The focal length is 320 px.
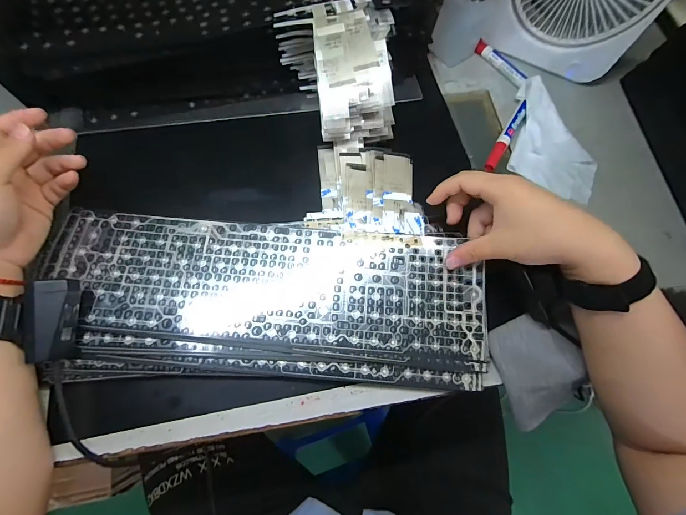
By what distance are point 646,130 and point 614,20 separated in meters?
0.155

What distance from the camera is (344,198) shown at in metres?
0.366

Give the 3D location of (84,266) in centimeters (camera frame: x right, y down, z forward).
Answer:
(-26.1, 0.9, 32.1)

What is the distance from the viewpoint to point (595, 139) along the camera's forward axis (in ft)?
1.575

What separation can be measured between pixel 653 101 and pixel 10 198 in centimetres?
74.6

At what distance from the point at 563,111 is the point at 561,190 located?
7.53 inches

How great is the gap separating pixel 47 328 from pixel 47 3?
38.9cm

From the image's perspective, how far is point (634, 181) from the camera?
0.441 metres

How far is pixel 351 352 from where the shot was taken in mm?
307

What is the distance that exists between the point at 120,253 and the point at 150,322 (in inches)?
3.26

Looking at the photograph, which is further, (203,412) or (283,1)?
(283,1)

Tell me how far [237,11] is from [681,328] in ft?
1.738

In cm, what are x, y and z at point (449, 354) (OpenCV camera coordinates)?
(10.4, 9.5, 31.1)

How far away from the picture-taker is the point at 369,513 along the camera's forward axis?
425 millimetres

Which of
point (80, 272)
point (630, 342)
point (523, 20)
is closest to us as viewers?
point (630, 342)

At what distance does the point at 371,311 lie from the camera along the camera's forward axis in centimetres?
31.9

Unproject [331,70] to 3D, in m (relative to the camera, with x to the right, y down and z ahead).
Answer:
(-0.011, -0.185, 0.314)

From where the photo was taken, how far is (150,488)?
49.2 cm

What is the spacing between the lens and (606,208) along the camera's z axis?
1.474ft

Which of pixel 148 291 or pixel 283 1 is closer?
pixel 148 291

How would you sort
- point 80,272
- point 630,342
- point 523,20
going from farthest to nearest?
point 523,20 > point 80,272 > point 630,342

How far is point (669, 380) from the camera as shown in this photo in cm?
27.1

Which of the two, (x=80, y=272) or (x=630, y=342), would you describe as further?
(x=80, y=272)
